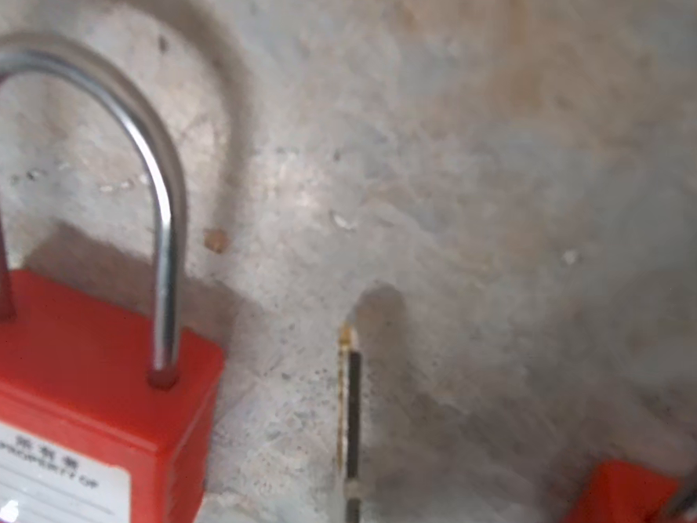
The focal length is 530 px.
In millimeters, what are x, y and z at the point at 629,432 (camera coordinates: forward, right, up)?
(76, 40, -23)

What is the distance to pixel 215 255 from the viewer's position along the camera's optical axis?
7.7 cm

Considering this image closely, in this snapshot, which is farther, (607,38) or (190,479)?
(190,479)

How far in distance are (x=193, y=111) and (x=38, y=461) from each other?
0.181 feet

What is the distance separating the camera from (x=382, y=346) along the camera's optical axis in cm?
7.8

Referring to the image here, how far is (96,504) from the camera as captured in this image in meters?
0.081

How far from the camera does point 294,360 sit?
0.276 feet

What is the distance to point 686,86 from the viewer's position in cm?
5.3

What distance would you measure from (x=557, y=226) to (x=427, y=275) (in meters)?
0.017

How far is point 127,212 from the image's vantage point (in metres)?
0.076

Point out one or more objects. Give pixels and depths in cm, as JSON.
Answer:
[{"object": "key", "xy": [350, 436], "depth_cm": 7.8}, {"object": "shut red padlock", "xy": [69, 420], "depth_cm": 7.1}]

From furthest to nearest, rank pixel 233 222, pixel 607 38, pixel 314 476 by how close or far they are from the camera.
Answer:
pixel 314 476 > pixel 233 222 > pixel 607 38

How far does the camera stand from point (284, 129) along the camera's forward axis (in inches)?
2.54

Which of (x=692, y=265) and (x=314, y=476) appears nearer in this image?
(x=692, y=265)

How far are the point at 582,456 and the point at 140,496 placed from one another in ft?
0.219

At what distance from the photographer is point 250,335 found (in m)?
0.083

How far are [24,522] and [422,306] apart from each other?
78 millimetres

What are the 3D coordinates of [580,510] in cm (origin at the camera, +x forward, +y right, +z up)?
(8.0, 3.5, -3.5)
